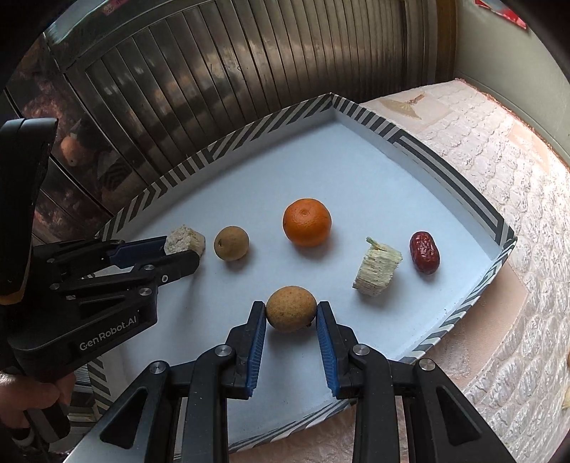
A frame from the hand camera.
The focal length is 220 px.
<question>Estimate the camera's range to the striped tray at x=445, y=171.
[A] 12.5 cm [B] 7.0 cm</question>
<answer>[A]</answer>
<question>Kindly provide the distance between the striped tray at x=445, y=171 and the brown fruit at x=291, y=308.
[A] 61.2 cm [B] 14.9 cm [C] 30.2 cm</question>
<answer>[B]</answer>
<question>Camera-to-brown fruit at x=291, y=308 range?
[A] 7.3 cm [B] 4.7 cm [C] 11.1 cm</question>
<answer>[C]</answer>
